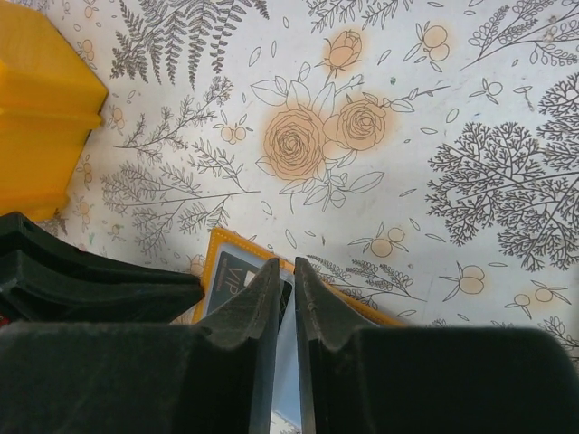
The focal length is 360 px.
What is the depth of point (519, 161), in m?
0.158
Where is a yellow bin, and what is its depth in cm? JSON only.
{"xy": [52, 95], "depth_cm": 23.6}
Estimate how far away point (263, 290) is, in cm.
10.8
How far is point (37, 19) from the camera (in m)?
0.278
